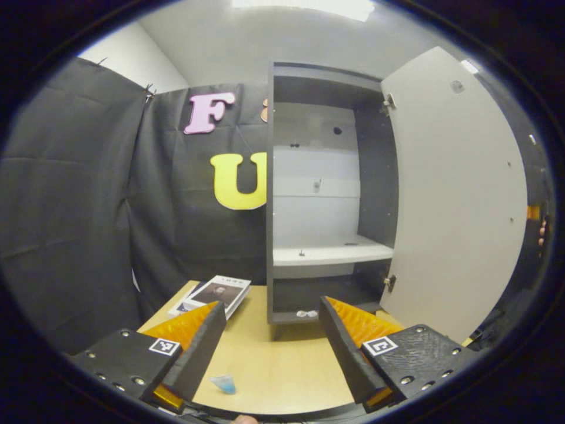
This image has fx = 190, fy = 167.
sensor-to-pixel column 283, row 233 distance: 834 mm.
depth at pixel column 315, row 89: 616 mm.
camera-to-pixel column 183, row 111 distance: 1071 mm.
distance from camera to pixel column 110, row 219: 788 mm.
pixel column 110, row 219 to pixel column 335, row 257 straight line: 1244 mm.
estimated depth of pixel column 261, row 337: 609 mm.
